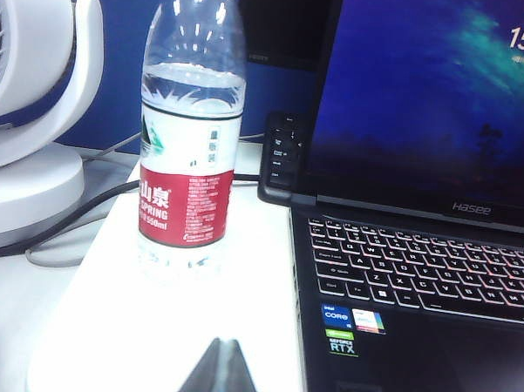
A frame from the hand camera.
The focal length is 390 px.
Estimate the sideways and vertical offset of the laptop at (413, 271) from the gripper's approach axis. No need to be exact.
13 cm right, 14 cm down

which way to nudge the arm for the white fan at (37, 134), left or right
Left

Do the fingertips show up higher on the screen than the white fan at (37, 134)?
No

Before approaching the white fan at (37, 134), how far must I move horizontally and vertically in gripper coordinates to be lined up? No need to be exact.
23 cm left, 7 cm down

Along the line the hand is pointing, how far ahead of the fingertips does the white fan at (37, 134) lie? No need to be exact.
31 cm

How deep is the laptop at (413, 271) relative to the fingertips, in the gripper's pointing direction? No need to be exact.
18 cm

